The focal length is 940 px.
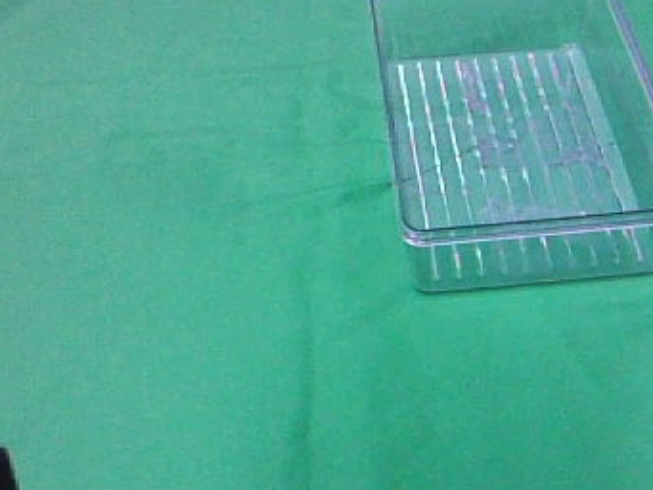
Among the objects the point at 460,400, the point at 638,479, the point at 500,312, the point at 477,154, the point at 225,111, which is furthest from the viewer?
the point at 225,111

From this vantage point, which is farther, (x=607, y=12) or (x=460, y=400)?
(x=607, y=12)

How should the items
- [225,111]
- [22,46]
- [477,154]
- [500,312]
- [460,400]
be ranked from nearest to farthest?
[460,400] < [500,312] < [477,154] < [225,111] < [22,46]

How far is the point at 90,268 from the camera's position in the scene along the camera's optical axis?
47.0 centimetres

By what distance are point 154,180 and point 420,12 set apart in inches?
6.94

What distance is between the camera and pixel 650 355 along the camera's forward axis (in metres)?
0.414

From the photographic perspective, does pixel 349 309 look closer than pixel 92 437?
No

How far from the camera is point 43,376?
0.432 meters

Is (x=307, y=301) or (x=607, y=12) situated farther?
(x=607, y=12)

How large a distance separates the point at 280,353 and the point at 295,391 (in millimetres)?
22

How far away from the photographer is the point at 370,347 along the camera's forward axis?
428 millimetres

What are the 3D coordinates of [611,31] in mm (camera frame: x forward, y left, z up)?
(498, -152, 114)

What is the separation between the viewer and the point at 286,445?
400mm

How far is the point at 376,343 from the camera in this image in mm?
429

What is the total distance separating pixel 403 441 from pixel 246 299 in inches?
4.16

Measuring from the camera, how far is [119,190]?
0.503m

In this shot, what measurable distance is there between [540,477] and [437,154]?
19.1 cm

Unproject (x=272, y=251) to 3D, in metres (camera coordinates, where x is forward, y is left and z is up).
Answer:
(0.469, 0.026, -0.003)

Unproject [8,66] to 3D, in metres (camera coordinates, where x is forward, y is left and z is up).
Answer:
(0.576, 0.186, 0.105)

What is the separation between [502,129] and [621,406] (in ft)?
0.581

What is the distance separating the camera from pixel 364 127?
52.2cm

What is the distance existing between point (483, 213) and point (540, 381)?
0.328 ft

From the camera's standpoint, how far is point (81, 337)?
0.444 meters
